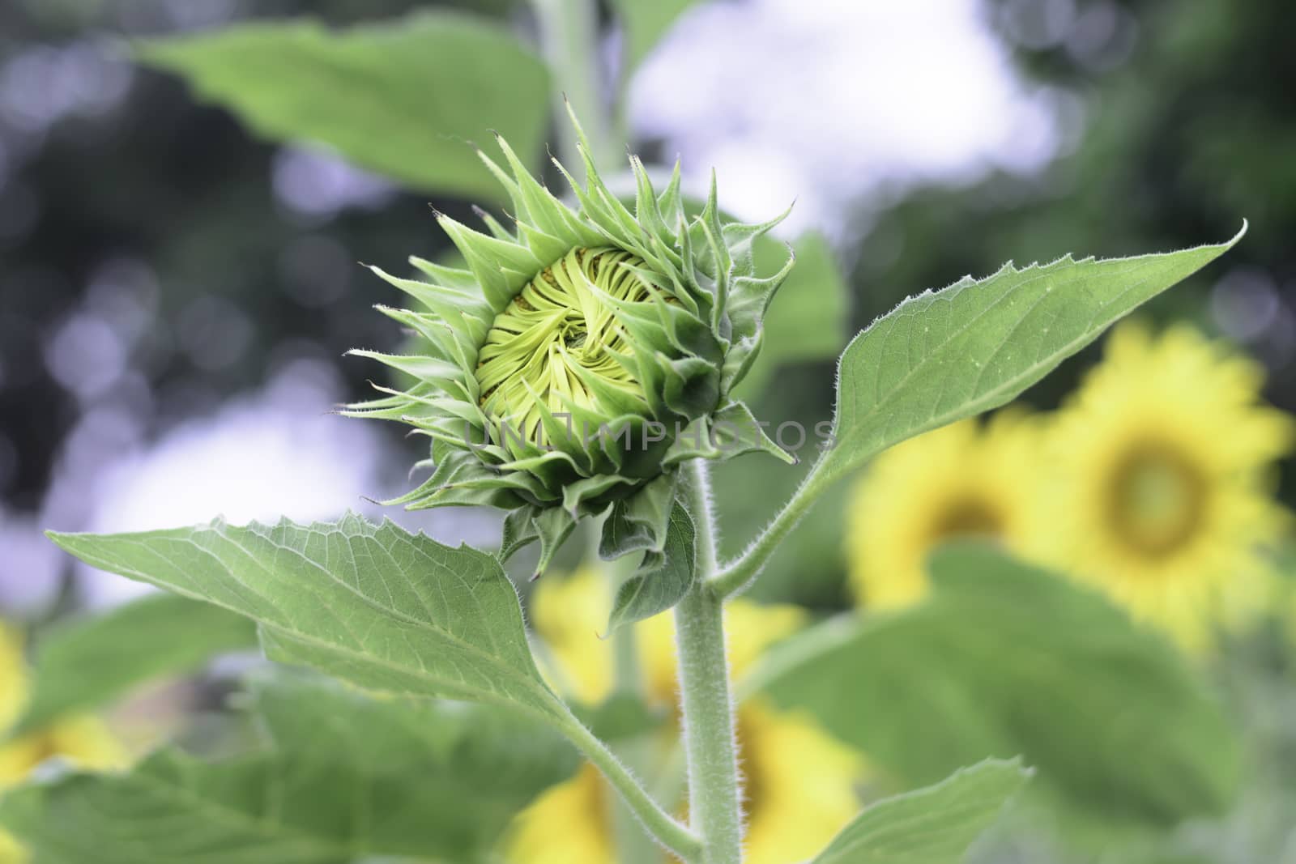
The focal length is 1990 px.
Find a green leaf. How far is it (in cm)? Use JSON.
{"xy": [349, 602], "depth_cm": 34.8}
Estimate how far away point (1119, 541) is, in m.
0.927
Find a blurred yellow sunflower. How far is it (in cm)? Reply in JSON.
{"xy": [940, 503], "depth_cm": 105.0}
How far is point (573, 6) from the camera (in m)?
0.685
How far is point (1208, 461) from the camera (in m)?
0.933
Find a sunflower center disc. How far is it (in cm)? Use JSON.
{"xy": [563, 349], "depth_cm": 34.4}
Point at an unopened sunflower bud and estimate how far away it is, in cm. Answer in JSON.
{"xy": [580, 355], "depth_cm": 34.2}
